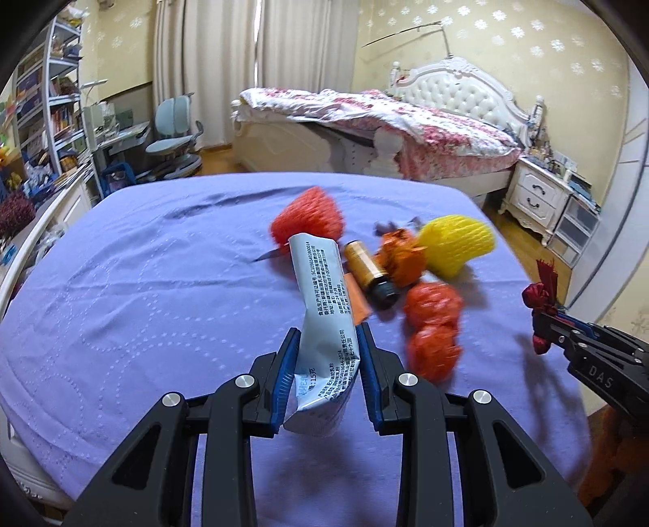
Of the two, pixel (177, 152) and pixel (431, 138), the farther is pixel (177, 152).
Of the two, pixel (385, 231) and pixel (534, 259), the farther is pixel (534, 259).
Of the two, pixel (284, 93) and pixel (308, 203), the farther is pixel (284, 93).
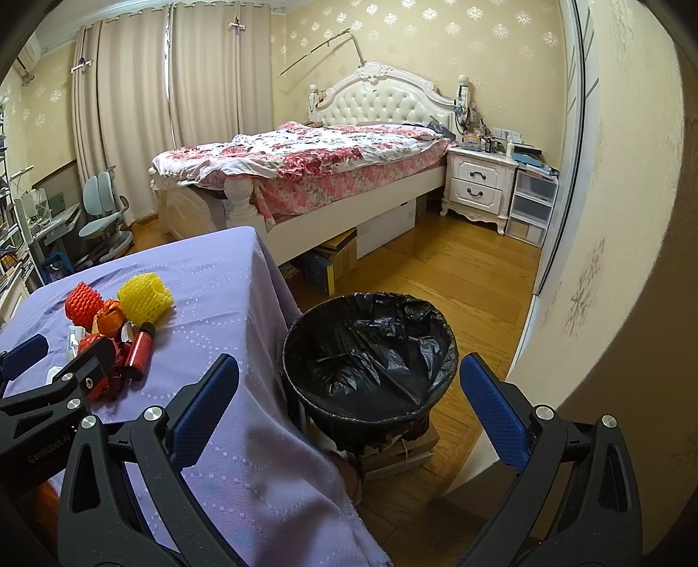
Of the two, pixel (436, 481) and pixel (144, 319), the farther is pixel (436, 481).
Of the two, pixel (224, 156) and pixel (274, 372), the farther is pixel (224, 156).
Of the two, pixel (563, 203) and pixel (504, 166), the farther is pixel (504, 166).
